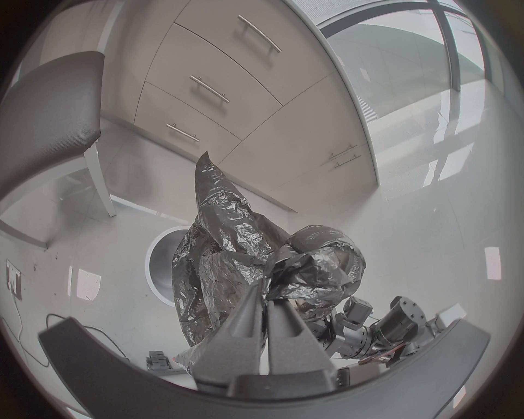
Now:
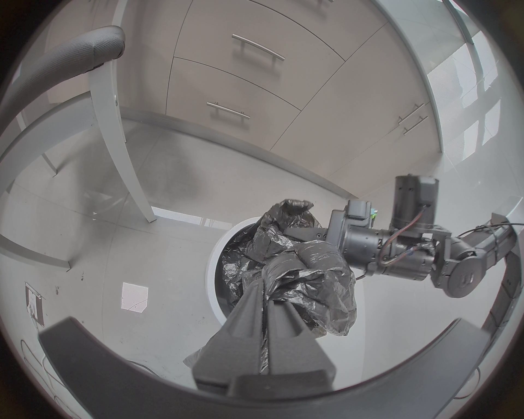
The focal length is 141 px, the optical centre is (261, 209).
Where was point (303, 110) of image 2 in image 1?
[243, 140]
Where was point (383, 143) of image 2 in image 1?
[315, 173]
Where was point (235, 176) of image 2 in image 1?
[184, 184]
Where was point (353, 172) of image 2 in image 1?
[289, 192]
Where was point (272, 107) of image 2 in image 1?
[219, 135]
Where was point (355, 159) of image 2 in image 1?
[290, 182]
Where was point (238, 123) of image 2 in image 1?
[191, 142]
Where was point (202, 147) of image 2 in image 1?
[161, 155]
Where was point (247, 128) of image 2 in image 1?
[198, 147]
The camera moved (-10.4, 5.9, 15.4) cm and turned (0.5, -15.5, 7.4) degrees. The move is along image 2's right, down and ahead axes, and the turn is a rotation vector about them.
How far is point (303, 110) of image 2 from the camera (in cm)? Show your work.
In image 1: (243, 140)
Lens distortion: too large to triangulate
Depth ≈ 41.7 cm
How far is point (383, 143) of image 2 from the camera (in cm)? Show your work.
In image 1: (315, 173)
Lens distortion: too large to triangulate
Depth ≈ 48.6 cm
